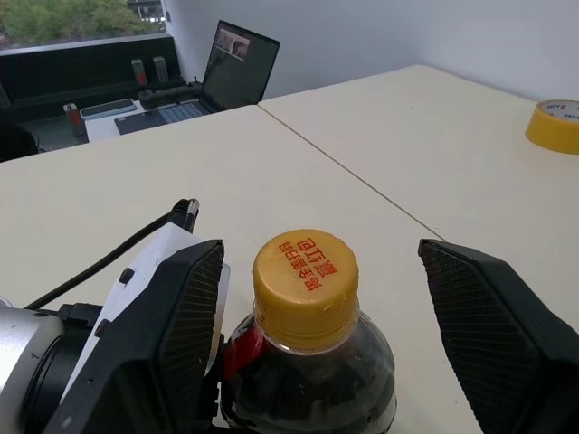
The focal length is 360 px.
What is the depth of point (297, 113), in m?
0.561
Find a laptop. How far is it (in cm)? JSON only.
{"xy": [242, 56], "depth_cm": 86.4}
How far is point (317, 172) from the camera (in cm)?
42.1
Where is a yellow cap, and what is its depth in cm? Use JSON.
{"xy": [306, 268], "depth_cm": 9.1}
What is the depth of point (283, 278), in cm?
9.0
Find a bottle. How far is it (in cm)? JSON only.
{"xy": [308, 362], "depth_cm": 10.0}
